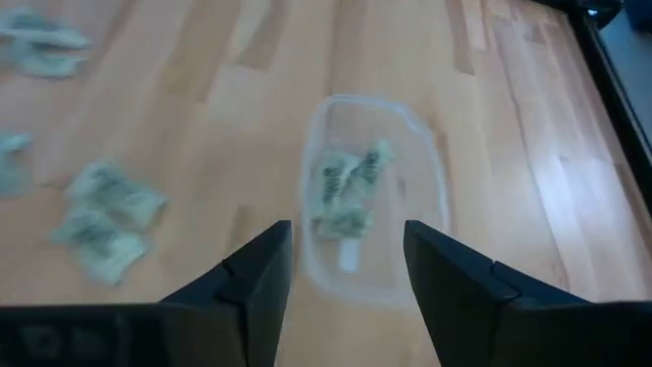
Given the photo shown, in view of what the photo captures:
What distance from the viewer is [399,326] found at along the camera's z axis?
0.222m

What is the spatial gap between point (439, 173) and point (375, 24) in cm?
18.7

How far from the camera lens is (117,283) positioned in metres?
0.192

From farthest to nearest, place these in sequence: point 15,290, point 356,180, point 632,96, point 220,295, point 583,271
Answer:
point 632,96 > point 583,271 > point 356,180 > point 15,290 > point 220,295

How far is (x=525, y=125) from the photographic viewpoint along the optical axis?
35.0 cm

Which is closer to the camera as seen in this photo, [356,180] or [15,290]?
[15,290]

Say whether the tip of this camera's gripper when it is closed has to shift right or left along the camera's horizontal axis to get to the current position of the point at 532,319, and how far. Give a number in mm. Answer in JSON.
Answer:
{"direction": "right", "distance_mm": 21}

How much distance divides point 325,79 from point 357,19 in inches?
4.04

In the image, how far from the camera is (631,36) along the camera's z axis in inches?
92.09

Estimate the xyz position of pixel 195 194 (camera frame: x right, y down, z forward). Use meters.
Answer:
(-0.088, 0.009, 0.228)

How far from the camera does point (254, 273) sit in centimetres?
7.1

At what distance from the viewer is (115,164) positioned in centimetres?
22.3

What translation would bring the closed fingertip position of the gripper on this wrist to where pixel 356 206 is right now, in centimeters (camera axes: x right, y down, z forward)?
(1.4, 0.0, 14.2)

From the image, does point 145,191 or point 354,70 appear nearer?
point 145,191

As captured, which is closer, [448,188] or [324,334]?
[324,334]

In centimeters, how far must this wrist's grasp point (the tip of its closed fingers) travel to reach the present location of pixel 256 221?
13.4

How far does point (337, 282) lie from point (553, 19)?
0.506 meters

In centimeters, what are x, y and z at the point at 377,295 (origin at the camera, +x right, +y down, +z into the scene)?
(3.7, 7.8, 22.8)

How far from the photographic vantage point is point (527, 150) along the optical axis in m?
0.333

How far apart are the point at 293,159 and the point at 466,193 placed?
0.152 meters

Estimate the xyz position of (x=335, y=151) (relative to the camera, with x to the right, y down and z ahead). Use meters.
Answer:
(0.010, -0.024, 0.271)

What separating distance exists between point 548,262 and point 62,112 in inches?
15.43

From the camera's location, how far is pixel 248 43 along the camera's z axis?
1.002 feet

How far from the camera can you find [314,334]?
0.206 metres

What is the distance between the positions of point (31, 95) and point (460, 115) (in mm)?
357

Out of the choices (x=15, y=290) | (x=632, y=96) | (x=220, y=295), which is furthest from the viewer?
(x=632, y=96)

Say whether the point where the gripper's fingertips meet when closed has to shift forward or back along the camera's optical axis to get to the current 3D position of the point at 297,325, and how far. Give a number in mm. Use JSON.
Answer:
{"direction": "forward", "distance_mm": 97}
